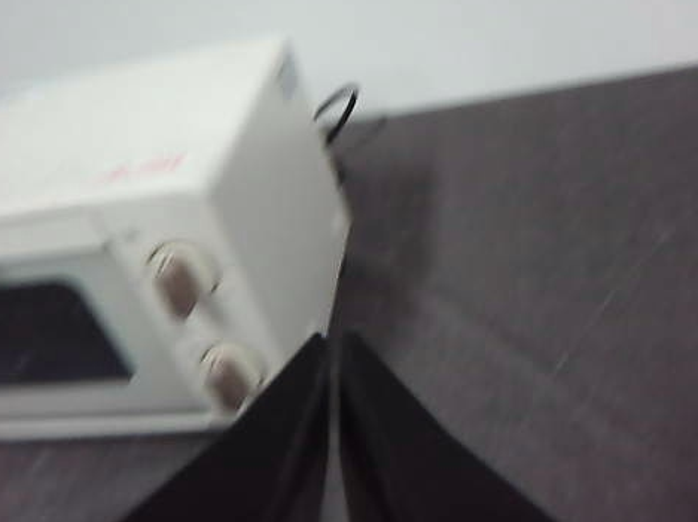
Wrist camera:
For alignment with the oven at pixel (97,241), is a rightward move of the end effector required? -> no
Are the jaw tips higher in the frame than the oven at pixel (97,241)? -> no
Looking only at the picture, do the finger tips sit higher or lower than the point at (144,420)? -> higher
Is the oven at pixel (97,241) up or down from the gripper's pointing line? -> down
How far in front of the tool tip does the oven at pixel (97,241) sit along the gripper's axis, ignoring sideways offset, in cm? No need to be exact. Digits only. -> 20
